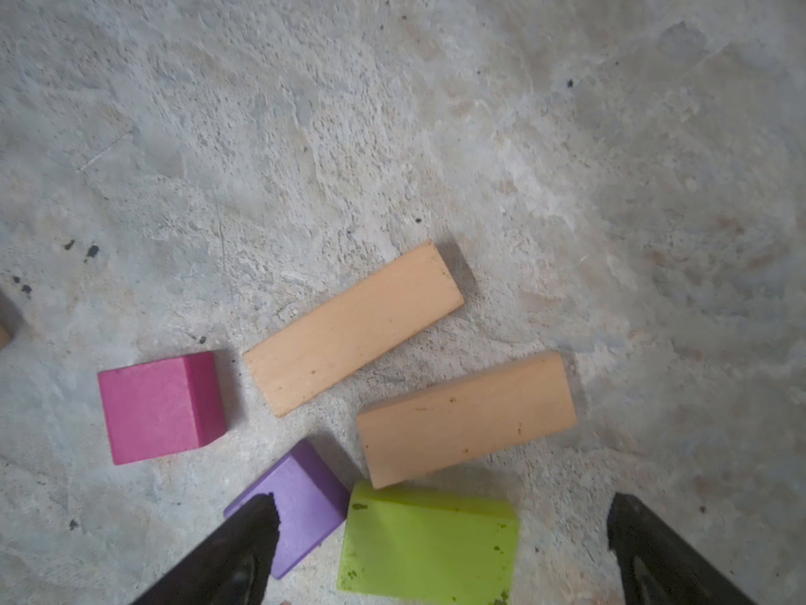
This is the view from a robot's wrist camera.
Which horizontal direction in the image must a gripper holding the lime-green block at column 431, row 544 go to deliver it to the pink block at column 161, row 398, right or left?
left
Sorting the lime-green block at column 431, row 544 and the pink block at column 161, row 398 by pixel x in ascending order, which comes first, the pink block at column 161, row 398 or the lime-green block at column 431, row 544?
the pink block
